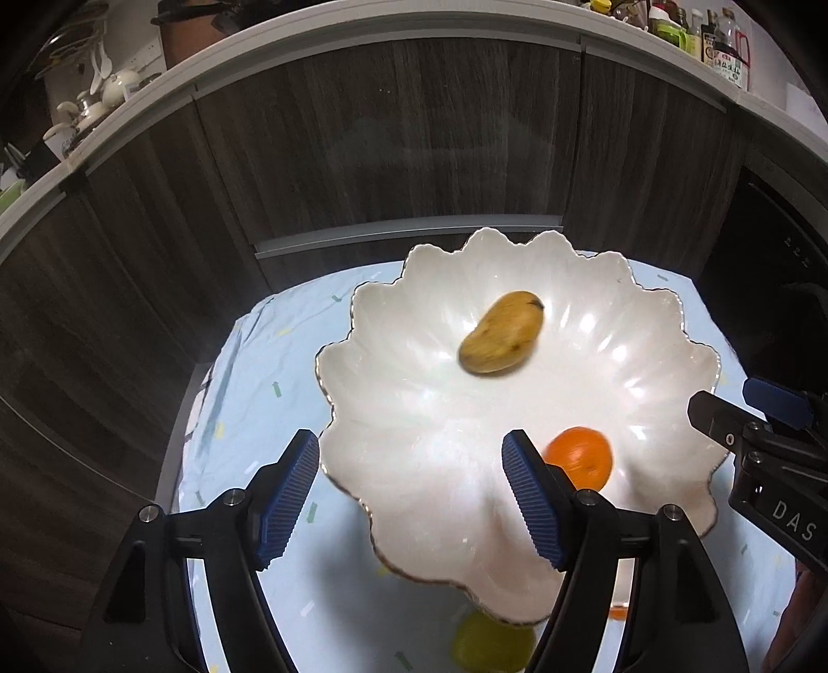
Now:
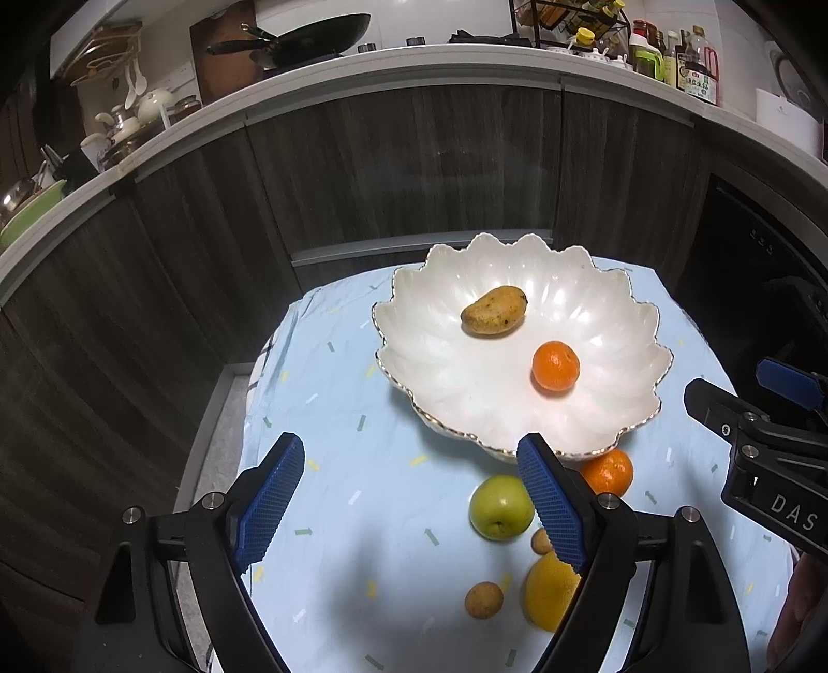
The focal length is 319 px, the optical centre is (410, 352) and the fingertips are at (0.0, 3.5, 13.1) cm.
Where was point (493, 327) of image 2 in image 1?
[496, 361]
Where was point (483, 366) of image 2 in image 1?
[481, 425]
